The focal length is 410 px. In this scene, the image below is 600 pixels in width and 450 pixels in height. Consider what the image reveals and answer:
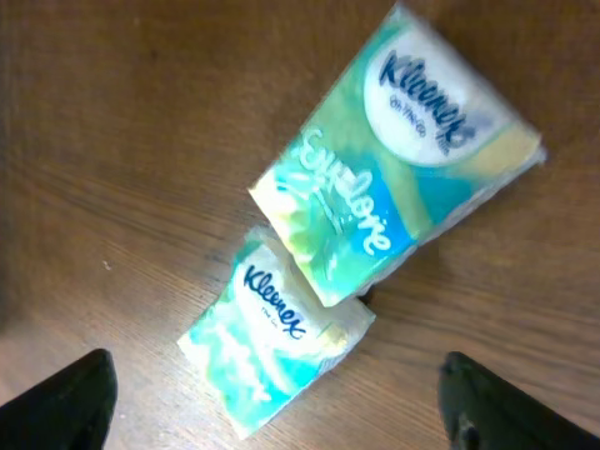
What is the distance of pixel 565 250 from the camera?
0.120 metres

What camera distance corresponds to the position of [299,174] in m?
0.130

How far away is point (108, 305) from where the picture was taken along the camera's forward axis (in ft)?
0.826

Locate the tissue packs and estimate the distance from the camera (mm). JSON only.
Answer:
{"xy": [380, 214], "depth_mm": 114}

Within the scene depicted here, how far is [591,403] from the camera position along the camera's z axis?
12.2 centimetres

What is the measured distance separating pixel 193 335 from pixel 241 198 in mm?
63

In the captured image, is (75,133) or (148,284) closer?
(148,284)

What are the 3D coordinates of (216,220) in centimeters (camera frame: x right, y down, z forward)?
(-4.0, -0.2, 19.2)

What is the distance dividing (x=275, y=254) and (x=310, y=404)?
0.256ft

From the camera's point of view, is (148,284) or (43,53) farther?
(43,53)

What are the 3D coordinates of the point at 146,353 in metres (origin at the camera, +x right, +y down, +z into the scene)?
(-0.091, 0.076, 0.236)

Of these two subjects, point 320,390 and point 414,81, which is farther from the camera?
point 320,390

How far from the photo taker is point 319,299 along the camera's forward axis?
0.433 ft

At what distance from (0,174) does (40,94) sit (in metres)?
0.095

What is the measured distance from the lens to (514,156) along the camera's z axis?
0.327ft

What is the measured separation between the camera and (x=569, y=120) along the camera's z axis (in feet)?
0.380

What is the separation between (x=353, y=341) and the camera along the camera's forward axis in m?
0.136

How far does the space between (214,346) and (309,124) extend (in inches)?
3.72
